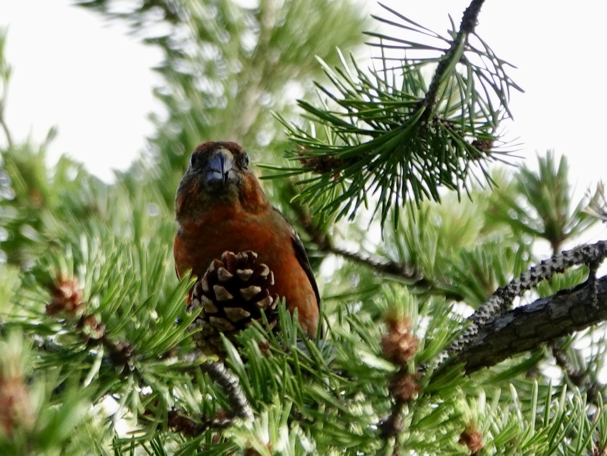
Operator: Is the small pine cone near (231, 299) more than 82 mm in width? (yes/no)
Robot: No
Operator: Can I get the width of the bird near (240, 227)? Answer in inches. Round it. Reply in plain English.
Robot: The physical width of the bird near (240, 227) comes out to 2 in.
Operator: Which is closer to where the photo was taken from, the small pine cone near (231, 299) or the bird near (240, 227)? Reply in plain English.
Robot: Between the bird near (240, 227) and the small pine cone near (231, 299), the nearer to the camera turns out to be the small pine cone.
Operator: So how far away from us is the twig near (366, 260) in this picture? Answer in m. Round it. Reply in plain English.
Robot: Looking through the camera, the twig near (366, 260) is about 0.51 m away.
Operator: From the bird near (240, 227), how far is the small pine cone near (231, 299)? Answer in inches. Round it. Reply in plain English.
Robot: distance from the bird near (240, 227) to the small pine cone near (231, 299) is roughly 5 in
